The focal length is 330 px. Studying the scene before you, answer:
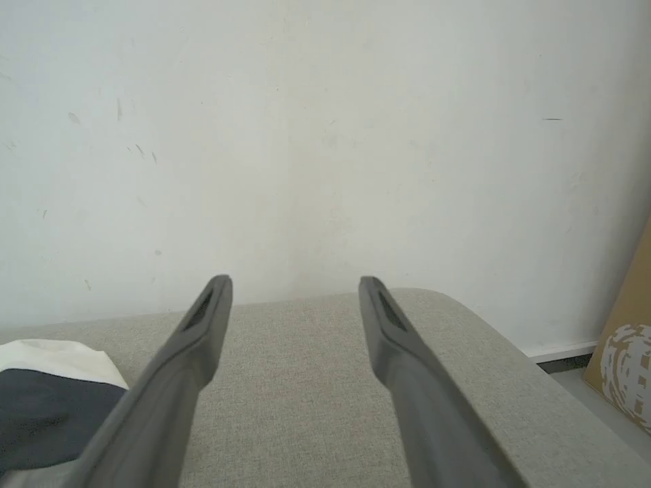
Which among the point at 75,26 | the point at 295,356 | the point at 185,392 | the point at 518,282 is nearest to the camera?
the point at 185,392

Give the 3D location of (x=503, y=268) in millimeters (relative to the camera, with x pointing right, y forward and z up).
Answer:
(344, 682, -49)

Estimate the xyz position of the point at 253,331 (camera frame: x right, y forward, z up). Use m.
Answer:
(-0.086, 0.392, -0.104)

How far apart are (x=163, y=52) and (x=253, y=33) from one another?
0.122 m

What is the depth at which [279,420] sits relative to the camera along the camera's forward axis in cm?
27.0

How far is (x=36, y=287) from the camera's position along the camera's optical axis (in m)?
0.502

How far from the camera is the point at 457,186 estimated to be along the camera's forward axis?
23.29 inches

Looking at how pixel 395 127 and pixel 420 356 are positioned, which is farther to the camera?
pixel 395 127

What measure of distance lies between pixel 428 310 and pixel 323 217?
0.220 meters

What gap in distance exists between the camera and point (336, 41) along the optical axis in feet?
1.519

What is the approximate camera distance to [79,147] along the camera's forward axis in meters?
0.440

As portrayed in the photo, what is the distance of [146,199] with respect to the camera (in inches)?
19.17

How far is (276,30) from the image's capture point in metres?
0.441

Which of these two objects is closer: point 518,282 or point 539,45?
point 539,45

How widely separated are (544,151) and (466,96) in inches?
7.32

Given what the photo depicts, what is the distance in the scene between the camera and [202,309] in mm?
91

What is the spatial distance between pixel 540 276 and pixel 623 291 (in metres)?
0.158

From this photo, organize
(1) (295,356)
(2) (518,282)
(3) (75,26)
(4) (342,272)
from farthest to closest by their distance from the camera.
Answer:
(2) (518,282) > (4) (342,272) > (3) (75,26) > (1) (295,356)

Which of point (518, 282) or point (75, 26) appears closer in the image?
point (75, 26)

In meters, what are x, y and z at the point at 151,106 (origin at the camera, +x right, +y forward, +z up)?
(-0.242, 0.441, 0.191)

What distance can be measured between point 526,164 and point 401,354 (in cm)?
63.8

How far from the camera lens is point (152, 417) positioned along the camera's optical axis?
0.062m

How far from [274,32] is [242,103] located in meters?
0.102
